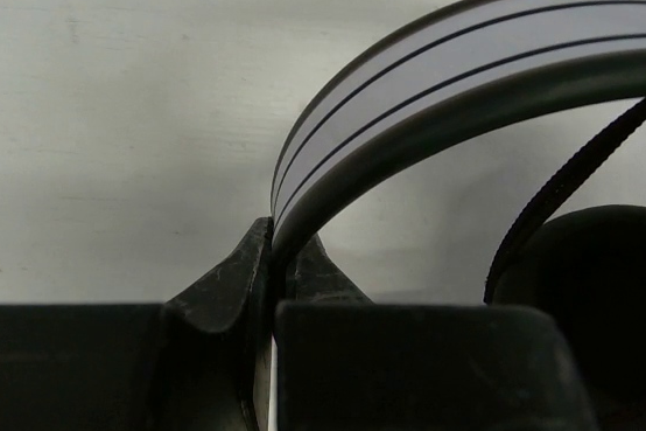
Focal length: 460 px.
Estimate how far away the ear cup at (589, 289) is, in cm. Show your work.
True span ≈ 7.0 cm
Endpoints: (589, 209), (589, 383)
Apparent span = 383 - 209 = 174 px
Distance from the camera = focal length × true span / apparent span = 460 × 7.0 / 174 = 18.5 cm
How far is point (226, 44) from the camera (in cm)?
23.6
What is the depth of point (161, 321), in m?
0.041
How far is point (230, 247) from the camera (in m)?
0.236
